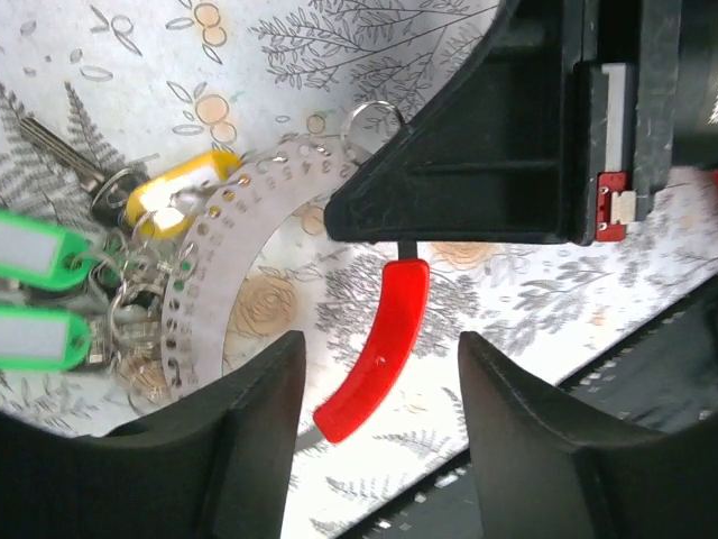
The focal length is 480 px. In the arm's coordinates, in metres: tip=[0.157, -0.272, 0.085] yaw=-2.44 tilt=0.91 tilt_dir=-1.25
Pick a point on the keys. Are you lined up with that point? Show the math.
Keys: pixel (174, 189)
Where the gripper would land, going straight down: (314, 308)
Gap right in the picture ≈ -0.057 m
Gap up in the picture ≈ 0.050 m
Picture right, in the arm's axes = (cos(yaw), sin(yaw)) = (cos(-2.44), sin(-2.44)) = (-0.764, -0.645)
Picture up, in the arm's axes = (-sin(yaw), cos(yaw)) = (0.645, -0.764)
Move = gap right × picture right + gap up × picture up = -0.057 × (-0.764, -0.645) + 0.050 × (0.645, -0.764) = (0.076, -0.001) m
New position = tip + move = (0.157, -0.272) + (0.076, -0.001) = (0.233, -0.273) m
Length of the move = √(0.076² + (-0.001)²) = 0.076 m
Lined up (within 0.02 m)? 0.076 ≥ 0.02, so no
